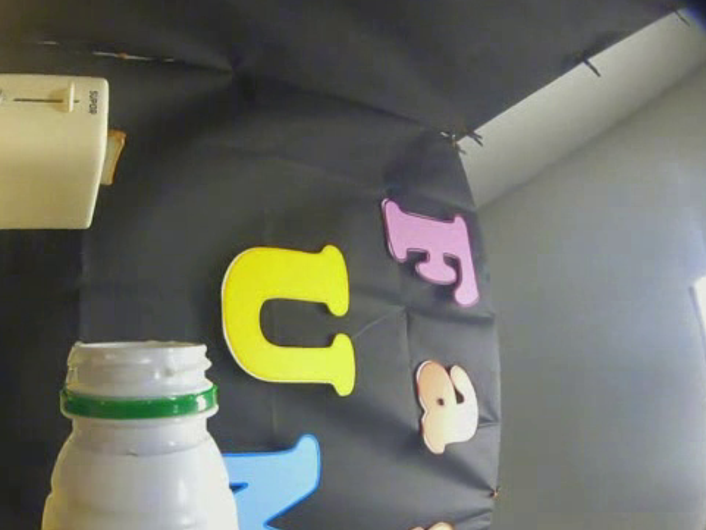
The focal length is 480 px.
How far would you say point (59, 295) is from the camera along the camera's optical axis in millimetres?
755

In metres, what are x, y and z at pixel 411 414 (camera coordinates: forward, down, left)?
(1.148, 0.404, -0.163)

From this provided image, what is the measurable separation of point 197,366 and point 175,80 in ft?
4.53

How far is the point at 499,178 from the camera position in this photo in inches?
138.69

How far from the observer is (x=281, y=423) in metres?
0.91

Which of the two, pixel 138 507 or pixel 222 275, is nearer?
pixel 138 507

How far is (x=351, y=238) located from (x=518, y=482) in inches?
88.61

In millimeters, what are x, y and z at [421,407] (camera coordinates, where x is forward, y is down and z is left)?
(1181, 392, -192)

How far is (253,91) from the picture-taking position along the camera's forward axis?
1395 millimetres

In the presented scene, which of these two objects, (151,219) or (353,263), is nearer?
(151,219)

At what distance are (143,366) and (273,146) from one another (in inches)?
51.12

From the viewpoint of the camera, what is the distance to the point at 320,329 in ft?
3.58

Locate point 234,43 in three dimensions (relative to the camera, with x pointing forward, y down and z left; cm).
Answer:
(129.9, -78.0, 26.3)

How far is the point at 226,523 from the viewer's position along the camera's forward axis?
0.09 m

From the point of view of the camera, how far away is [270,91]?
1448 mm

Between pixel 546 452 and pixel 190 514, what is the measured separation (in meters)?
3.03

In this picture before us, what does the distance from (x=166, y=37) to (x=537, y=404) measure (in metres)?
2.83

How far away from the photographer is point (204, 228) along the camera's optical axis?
3.372 ft

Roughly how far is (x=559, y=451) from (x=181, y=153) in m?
2.68

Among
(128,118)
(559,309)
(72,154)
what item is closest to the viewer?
(72,154)

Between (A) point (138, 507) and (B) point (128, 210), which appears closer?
(A) point (138, 507)

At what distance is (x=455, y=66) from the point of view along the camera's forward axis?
1.76 metres

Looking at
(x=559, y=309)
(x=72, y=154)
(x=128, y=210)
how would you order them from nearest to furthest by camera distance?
(x=72, y=154)
(x=128, y=210)
(x=559, y=309)
